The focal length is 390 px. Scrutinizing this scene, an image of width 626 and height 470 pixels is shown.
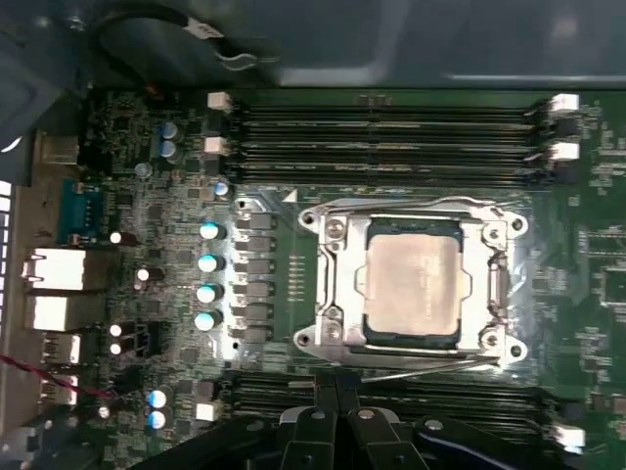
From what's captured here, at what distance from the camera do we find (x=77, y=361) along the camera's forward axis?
172mm

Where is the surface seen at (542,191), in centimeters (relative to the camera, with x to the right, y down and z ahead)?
(10.6, -2.3, 17.6)

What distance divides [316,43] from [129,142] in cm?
10.4

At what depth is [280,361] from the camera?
0.18 m

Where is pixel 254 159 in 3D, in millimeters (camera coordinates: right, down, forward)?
(-27, -39, 185)

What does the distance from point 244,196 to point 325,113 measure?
0.06 meters

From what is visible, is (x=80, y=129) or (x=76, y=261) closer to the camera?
(x=76, y=261)

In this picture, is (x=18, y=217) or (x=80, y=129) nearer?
(x=18, y=217)

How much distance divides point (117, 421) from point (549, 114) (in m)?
0.24

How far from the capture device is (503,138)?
0.18m

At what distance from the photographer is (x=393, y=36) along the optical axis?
0.15m

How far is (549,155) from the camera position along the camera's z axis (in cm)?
16.4

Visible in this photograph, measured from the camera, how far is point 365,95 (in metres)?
0.18

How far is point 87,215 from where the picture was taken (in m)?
0.19

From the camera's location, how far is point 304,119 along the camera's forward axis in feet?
0.61

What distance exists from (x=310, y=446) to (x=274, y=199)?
11.7 centimetres

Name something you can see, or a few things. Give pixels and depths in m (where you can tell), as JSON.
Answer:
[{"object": "green motherboard", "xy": [284, 264], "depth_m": 0.183}, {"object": "cpu", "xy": [410, 283], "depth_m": 0.171}, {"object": "thin wire lever", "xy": [402, 376]}, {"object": "metal-framed socket", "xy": [330, 283], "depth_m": 0.177}]

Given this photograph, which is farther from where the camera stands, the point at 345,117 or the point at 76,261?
the point at 345,117
